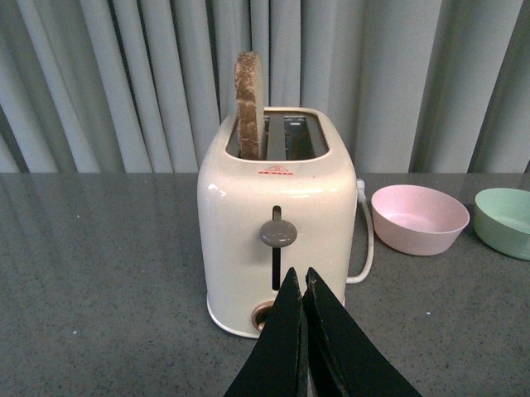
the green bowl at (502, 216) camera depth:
46.7cm
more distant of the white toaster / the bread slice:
the bread slice
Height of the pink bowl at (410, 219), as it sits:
4.5cm
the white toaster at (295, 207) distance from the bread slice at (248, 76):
12.1cm
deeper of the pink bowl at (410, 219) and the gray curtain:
the gray curtain
